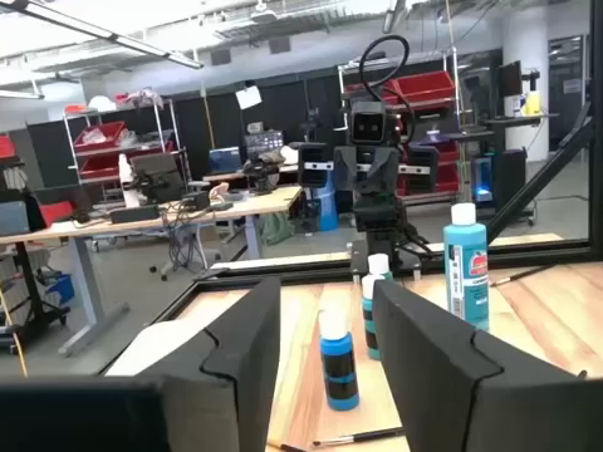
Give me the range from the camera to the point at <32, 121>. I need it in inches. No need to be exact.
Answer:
Maybe 197 inches.
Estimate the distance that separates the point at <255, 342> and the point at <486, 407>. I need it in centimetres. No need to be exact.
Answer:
Straight line: 4 centimetres.
